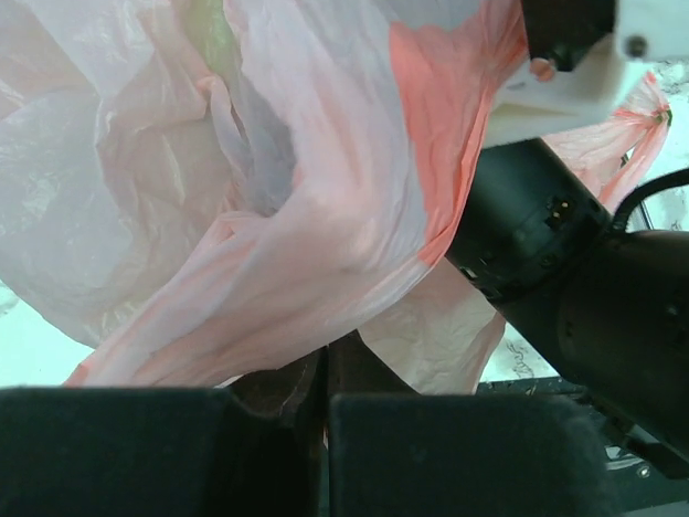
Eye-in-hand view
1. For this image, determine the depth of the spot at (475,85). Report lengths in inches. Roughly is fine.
5 inches.
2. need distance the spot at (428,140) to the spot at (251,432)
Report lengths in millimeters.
96 millimeters.
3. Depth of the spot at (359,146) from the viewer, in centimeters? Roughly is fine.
11 centimeters.
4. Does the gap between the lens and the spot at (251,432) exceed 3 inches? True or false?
False.
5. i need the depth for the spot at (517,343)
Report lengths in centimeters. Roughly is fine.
33 centimeters.
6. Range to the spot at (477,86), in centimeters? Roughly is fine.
12 centimeters.
